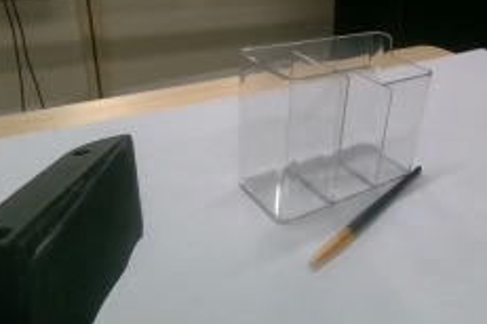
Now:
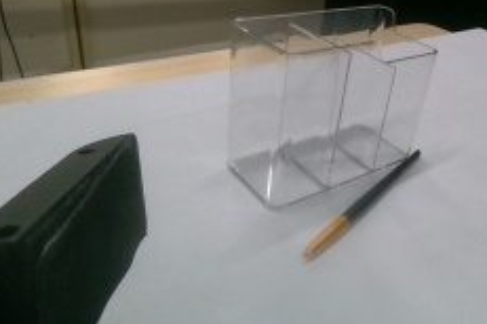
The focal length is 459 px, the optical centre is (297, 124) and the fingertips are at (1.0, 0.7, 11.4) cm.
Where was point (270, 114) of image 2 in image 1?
[277, 136]
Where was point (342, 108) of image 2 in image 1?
[343, 128]
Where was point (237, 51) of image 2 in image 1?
[245, 78]
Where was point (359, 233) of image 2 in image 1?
[362, 244]
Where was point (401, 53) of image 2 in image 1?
[398, 75]
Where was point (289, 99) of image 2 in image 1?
[294, 122]
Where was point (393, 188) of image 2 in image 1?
[395, 202]
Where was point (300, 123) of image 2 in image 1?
[305, 143]
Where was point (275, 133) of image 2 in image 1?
[282, 153]
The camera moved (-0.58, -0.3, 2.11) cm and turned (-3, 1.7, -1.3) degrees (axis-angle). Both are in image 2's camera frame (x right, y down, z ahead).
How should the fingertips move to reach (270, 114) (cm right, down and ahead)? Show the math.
Match in image 1: (277, 136)
Lens distortion: small
Corrected for the turn = (277, 136) rotated by (3, -1.7, 1.3) degrees = (263, 111)
Disparity in x = 263 - 270 = -7 px, too small to triangulate
Estimated depth ≈ 25.0 cm
Right of the camera = (x - centre x) * depth / focal length = (270 - 297) * 25.0 / 459 = -1.5 cm
Down from the camera = (y - centre y) * depth / focal length = (114 - 124) * 25.0 / 459 = -0.5 cm
Offset = (right, down, depth) - fingertips = (-1.5, -0.5, 25.0) - (1.0, 0.7, 11.4) = (-2.5, -1.2, 13.6) cm
Would the fingertips close on that exact spot? no
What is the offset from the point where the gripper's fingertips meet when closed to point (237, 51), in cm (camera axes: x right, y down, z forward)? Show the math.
Match in image 1: (245, 78)
Lens distortion: small
Corrected for the turn = (245, 78) rotated by (3, -1.7, 1.3) degrees = (232, 52)
Disparity in x = 232 - 237 = -5 px, too small to triangulate
Estimated depth ≈ 26.2 cm
Right of the camera = (x - centre x) * depth / focal length = (237 - 297) * 26.2 / 459 = -3.4 cm
Down from the camera = (y - centre y) * depth / focal length = (51 - 124) * 26.2 / 459 = -4.2 cm
Offset = (right, down, depth) - fingertips = (-3.4, -4.2, 26.2) - (1.0, 0.7, 11.4) = (-4.4, -4.9, 14.8) cm
Would the fingertips close on that exact spot? no
